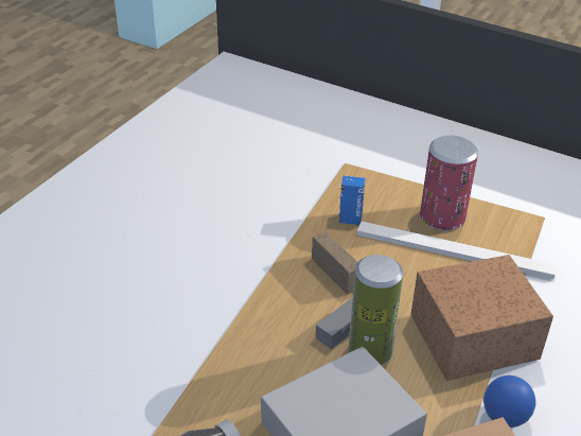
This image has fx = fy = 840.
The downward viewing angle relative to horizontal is 39°.
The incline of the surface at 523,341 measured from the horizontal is 90°.
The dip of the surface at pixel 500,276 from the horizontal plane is 0°.
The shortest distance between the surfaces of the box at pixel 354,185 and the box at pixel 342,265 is 69 millimeters.
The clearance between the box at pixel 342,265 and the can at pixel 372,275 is 73 millimeters.
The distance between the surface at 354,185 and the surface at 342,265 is 138 millimeters.
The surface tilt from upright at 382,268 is 90°.
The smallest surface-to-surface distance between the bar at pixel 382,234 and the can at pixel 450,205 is 24 millimeters.
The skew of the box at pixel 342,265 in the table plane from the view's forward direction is 33°.
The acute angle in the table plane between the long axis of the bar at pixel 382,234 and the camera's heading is 72°.
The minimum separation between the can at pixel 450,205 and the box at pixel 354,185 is 83 millimeters.
